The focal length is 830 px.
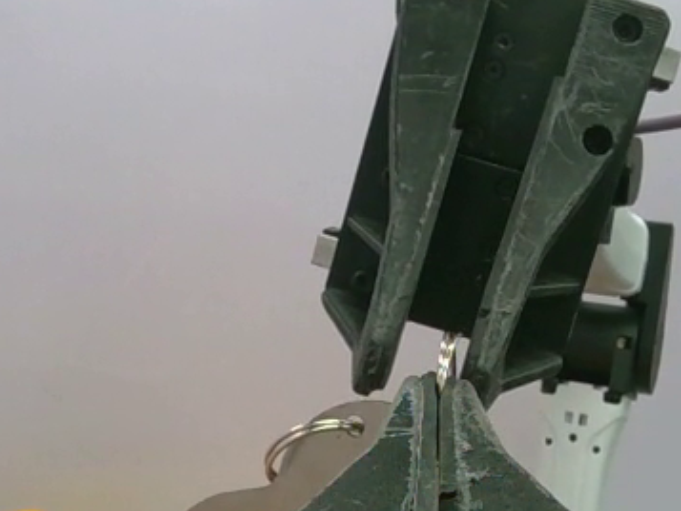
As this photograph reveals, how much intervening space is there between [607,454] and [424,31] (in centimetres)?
45.0

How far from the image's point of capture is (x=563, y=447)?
573mm

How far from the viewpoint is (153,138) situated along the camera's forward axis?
0.932 meters

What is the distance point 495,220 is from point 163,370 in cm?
77.8

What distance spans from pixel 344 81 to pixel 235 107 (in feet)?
0.398

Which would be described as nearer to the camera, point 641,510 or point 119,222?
point 641,510

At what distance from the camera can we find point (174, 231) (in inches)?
36.87

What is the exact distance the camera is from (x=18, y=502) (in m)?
1.012

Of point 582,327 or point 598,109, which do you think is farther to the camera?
point 582,327

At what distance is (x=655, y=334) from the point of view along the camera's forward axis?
56.0 centimetres

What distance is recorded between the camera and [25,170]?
0.970 m

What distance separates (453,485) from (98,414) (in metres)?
0.942

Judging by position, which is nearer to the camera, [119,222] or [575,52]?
[575,52]

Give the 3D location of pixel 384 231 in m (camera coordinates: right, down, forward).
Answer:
(0.012, -0.006, 0.224)

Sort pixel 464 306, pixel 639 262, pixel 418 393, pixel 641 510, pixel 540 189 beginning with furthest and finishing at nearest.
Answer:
pixel 641 510, pixel 639 262, pixel 464 306, pixel 540 189, pixel 418 393

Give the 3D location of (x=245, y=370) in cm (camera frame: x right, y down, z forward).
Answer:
(-10.3, 12.9, 93.1)

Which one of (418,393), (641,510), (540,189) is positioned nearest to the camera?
(418,393)

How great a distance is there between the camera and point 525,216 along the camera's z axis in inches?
7.63

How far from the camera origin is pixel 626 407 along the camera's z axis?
0.571m

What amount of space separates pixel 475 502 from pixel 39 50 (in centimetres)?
96.0

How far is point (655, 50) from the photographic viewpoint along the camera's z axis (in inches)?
8.04

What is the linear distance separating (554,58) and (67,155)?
2.691ft

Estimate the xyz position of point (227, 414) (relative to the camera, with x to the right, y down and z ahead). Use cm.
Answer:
(-12.3, 18.0, 94.0)
